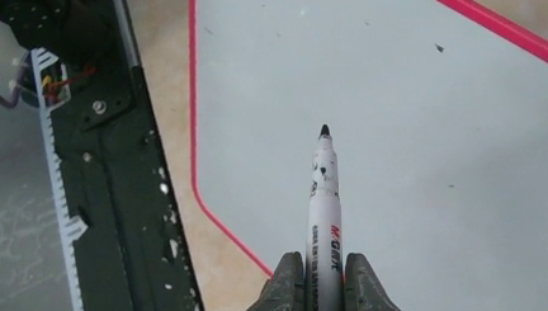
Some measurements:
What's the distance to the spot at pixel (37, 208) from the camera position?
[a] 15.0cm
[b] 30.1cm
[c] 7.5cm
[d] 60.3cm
[d] 60.3cm

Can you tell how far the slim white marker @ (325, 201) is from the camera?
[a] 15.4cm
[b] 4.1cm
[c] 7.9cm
[a] 15.4cm

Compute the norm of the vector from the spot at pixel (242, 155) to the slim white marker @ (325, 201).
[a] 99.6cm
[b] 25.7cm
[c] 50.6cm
[b] 25.7cm

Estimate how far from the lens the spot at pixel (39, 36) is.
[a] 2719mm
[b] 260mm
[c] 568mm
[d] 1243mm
[c] 568mm

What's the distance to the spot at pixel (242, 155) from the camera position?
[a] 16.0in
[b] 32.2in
[a] 16.0in

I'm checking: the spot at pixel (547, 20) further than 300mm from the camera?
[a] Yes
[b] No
[a] Yes

